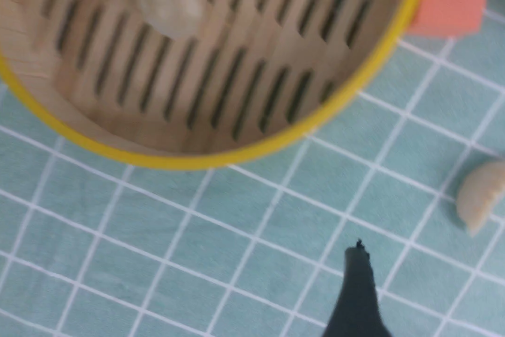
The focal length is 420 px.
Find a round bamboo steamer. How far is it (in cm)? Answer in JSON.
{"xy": [195, 102], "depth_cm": 25.2}
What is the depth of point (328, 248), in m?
0.287
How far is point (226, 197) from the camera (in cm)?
28.2
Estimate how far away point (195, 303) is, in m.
0.294
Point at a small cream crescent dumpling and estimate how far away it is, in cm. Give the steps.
Location: (488, 183)
Opposite edges: (469, 174), (499, 200)
Apparent span = sqrt((499 - 469)^2 + (200 - 174)^2) = 40 px
Real span: about 2.4 cm
Depth = focal length * real span / apparent span = 420 * 2.4 / 40 = 25.2 cm
